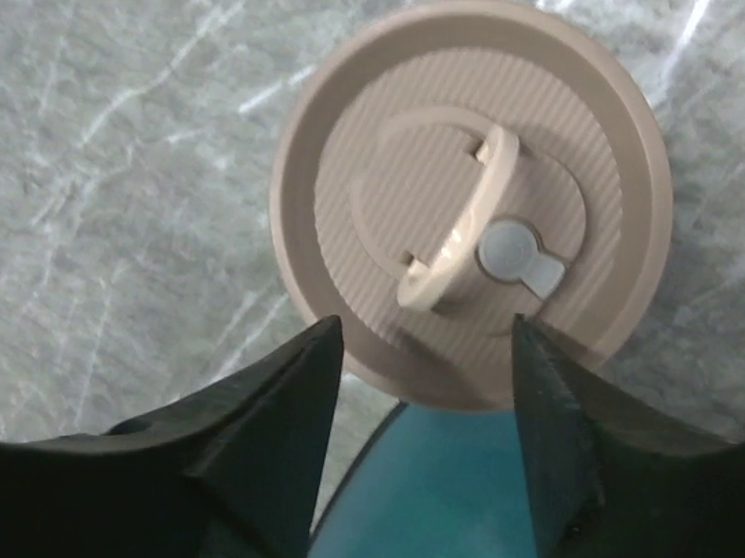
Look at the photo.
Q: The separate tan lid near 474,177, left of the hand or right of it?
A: right
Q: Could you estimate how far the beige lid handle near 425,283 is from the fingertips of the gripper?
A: 1.4 cm
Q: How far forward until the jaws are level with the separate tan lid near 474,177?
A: 3.2 cm
